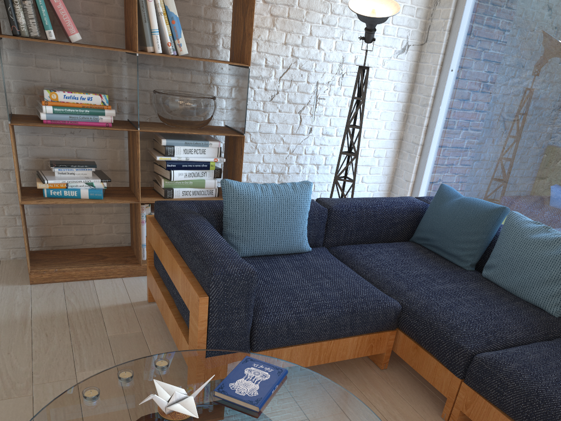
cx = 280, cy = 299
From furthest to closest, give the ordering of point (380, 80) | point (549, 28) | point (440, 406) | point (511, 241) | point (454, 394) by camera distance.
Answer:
point (380, 80) → point (549, 28) → point (511, 241) → point (440, 406) → point (454, 394)

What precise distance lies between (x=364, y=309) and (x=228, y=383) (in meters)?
0.94

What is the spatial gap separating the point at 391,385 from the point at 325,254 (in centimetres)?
84

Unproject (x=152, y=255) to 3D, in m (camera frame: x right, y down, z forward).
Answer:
(-0.73, -0.25, 2.73)

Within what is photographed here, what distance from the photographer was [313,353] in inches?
87.7

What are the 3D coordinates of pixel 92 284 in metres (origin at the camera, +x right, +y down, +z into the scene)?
(-1.18, -0.10, 2.99)

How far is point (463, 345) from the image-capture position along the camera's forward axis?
2.04 m

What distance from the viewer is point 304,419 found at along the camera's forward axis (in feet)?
4.79

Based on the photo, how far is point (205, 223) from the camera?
231 cm

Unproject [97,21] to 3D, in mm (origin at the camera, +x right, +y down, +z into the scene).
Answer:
(-1069, -1620, 2786)

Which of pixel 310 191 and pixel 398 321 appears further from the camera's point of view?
pixel 310 191

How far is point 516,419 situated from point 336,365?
911 millimetres

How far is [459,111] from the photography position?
3.59 meters

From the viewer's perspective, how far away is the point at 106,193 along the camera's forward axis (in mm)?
3020

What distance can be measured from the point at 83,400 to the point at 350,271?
1583 millimetres

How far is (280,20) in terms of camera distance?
3.21 m

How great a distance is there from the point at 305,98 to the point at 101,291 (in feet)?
6.63

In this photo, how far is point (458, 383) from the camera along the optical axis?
2080 mm

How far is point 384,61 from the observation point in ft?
12.0

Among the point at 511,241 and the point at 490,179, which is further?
the point at 490,179

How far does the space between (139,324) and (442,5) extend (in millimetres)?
3153

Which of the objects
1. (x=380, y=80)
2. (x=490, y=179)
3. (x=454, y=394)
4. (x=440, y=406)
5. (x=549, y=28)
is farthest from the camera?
(x=380, y=80)

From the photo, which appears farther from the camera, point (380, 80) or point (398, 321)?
point (380, 80)
